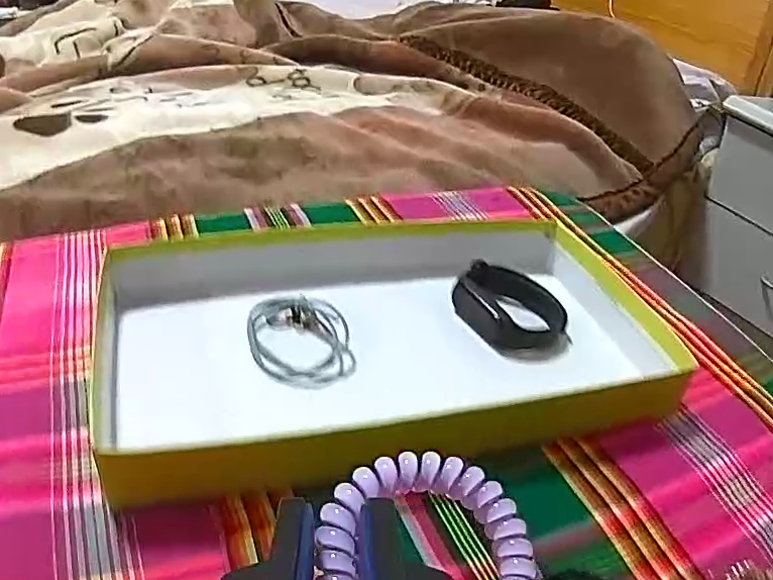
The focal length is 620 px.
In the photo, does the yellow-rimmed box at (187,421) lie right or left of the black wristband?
Left.
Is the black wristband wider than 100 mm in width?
No.
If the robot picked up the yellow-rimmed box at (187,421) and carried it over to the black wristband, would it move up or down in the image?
Up.
